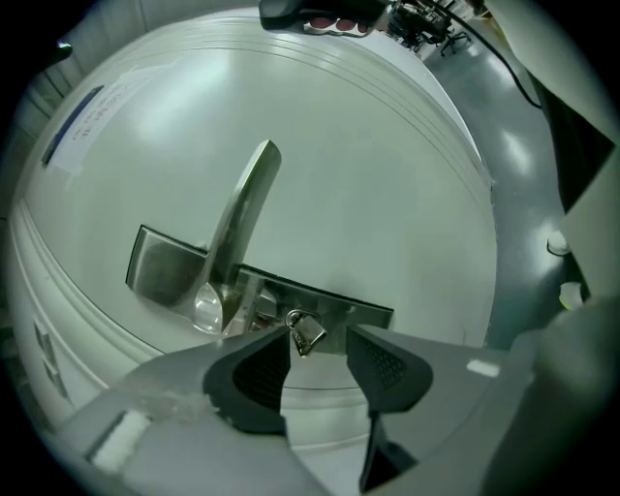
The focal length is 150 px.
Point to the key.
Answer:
(307, 332)

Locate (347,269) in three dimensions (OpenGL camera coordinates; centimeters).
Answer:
(4.0, -2.4, -16.6)

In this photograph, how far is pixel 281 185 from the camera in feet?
0.498

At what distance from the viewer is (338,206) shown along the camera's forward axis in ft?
0.552

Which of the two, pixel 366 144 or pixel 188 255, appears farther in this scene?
pixel 366 144

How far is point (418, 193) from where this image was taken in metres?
0.210

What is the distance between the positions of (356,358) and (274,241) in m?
0.123

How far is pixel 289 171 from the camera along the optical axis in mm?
155

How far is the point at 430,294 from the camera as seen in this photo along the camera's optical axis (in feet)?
0.676

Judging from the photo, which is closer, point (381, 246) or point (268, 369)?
point (268, 369)

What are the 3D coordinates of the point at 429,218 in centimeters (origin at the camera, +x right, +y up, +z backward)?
(20.5, 5.5, -21.3)

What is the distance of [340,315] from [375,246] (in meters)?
0.095

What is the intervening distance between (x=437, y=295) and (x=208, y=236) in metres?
0.355

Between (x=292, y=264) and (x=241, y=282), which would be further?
(x=292, y=264)

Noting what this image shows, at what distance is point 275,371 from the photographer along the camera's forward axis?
2.83 inches

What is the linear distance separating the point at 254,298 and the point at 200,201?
4.52 inches

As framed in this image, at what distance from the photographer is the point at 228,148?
0.136 metres

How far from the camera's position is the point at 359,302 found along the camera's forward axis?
16.6 cm

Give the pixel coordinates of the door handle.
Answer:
(242,218)

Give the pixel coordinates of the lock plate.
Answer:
(159, 265)
